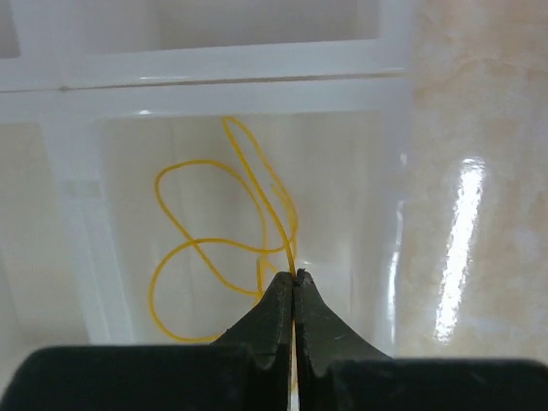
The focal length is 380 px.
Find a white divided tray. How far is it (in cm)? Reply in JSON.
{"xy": [113, 43], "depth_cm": 15.5}
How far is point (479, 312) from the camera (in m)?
0.235
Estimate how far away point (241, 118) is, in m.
0.205
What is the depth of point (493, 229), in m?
0.218
